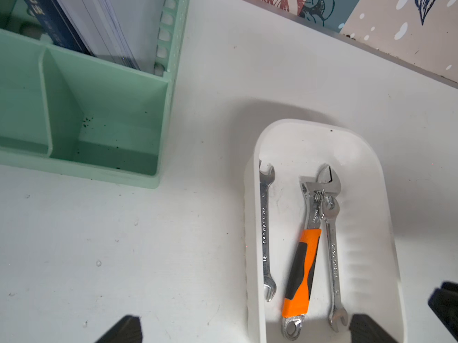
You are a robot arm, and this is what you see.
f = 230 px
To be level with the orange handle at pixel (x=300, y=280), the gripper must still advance 136 millimetres.
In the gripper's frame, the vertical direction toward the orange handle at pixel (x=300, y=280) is down.
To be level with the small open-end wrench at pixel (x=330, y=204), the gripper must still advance 209 millimetres.
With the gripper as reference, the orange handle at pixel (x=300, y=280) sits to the right.
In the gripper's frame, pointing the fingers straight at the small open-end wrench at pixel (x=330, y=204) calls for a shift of 112 millimetres to the right and 67 millimetres down.
